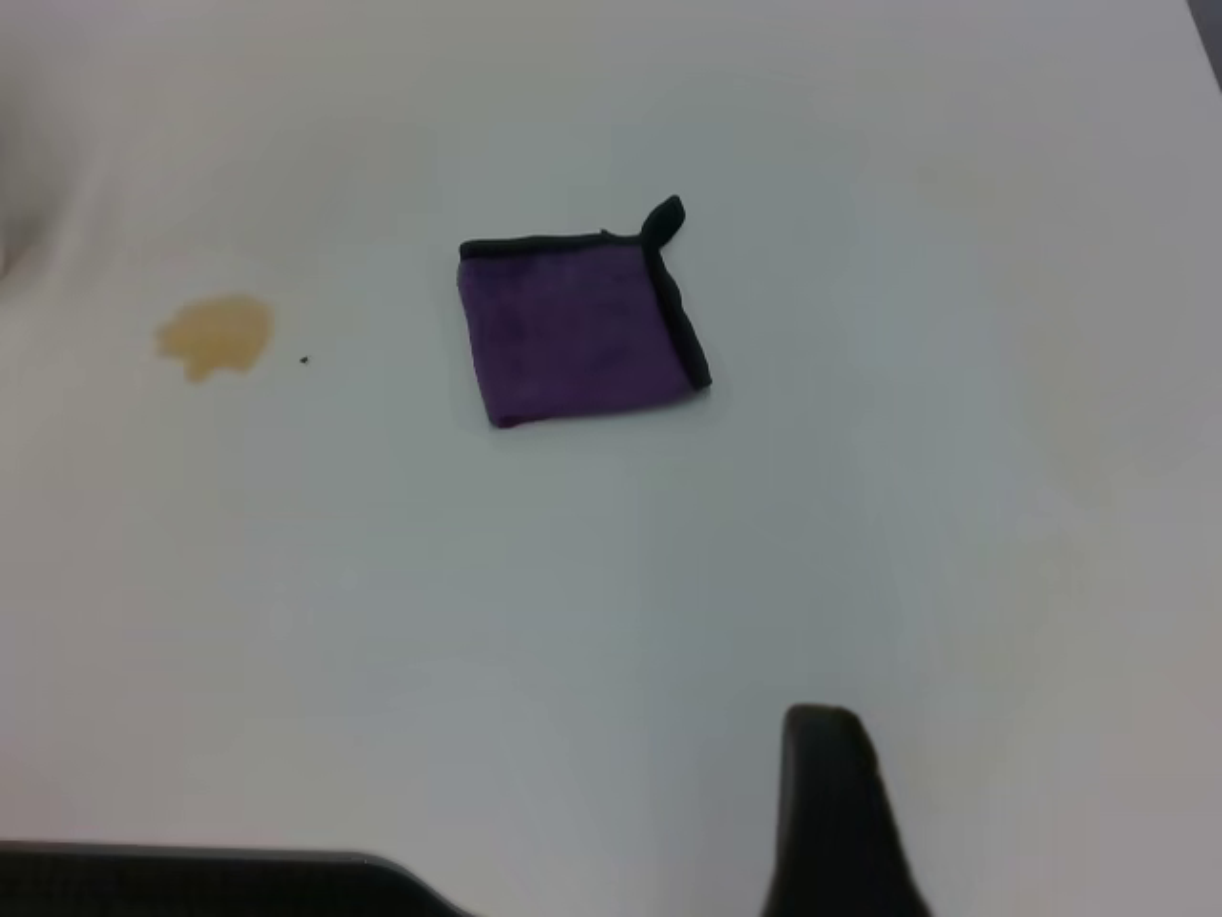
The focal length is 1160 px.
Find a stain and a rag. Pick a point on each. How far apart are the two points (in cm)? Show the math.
Stain: pixel (216, 335), depth: about 59.4 cm
Rag: pixel (575, 335), depth: about 59.0 cm
Gap in the image plane: about 18.3 cm
Depth gap = 59.4 - 59.0 = 0.4 cm
Distance = sqrt(gap in the image plane^2 + depth gap^2) = sqrt(18.3^2 + 0.4^2) = 18.3 cm
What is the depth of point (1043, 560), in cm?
52.9
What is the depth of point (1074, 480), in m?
0.55
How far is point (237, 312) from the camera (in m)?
0.60
